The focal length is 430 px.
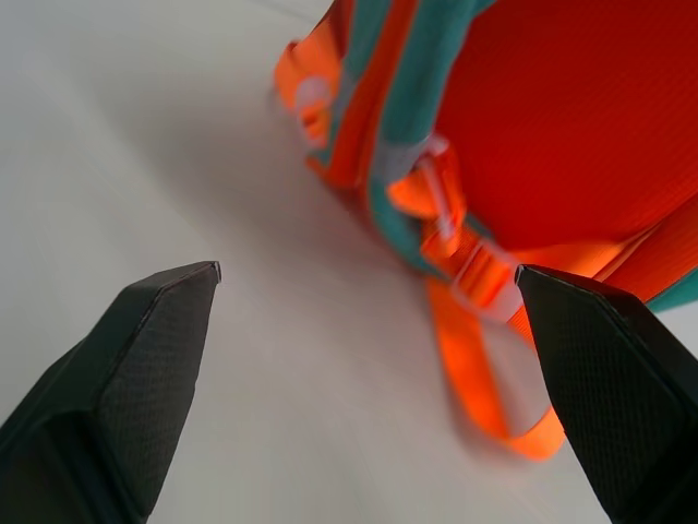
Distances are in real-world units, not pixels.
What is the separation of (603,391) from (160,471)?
74mm

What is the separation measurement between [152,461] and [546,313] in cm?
7.9

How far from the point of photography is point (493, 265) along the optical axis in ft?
0.583

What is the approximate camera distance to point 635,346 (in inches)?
2.48

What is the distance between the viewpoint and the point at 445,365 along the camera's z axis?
7.57 inches

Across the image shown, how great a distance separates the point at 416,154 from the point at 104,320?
0.111 metres

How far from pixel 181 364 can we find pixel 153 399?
0.012 metres

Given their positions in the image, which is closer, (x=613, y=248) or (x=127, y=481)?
(x=127, y=481)

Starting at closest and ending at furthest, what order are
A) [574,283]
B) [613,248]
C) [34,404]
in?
[34,404] < [574,283] < [613,248]

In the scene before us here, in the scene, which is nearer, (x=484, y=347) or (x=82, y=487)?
(x=82, y=487)

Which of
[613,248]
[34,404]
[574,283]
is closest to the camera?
[34,404]

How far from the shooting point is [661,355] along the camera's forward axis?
61 mm

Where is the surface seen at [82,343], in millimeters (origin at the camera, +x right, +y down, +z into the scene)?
(-38, 12, 63)

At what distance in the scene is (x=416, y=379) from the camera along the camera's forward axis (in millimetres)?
184

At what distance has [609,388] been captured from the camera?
2.66 inches

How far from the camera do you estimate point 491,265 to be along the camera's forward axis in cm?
17.8

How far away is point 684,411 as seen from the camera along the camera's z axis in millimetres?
55

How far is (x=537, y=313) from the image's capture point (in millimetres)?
93

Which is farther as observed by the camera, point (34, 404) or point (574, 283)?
point (574, 283)

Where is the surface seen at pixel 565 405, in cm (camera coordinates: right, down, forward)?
(4.2, 2.7, 8.0)

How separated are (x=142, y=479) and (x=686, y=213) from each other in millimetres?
167

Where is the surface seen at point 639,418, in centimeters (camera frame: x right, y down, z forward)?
(4.3, 2.3, 6.1)
